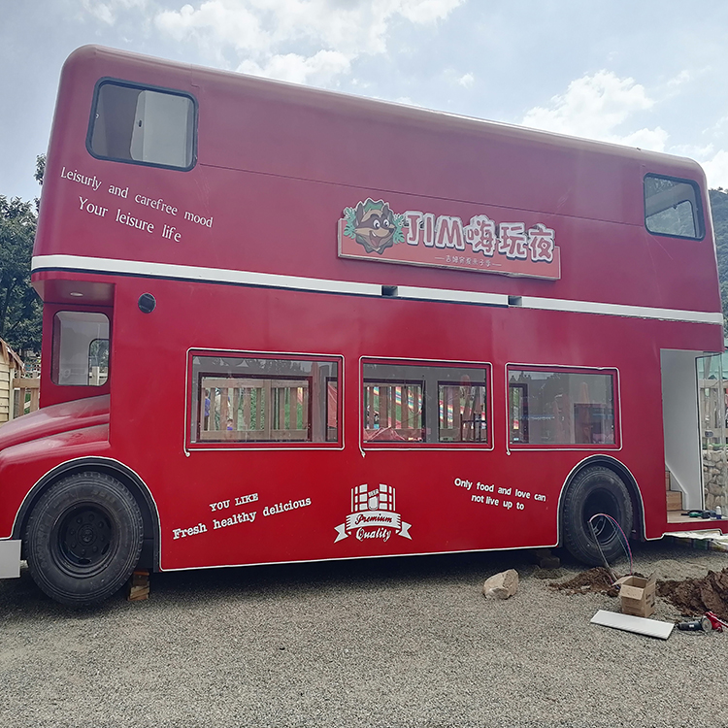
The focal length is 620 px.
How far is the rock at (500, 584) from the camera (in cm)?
563.1
